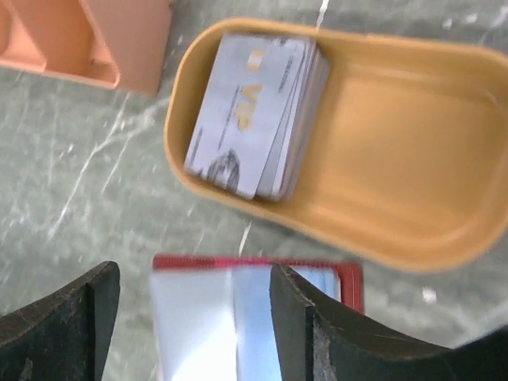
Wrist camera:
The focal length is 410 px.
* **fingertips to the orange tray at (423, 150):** 15.2 cm
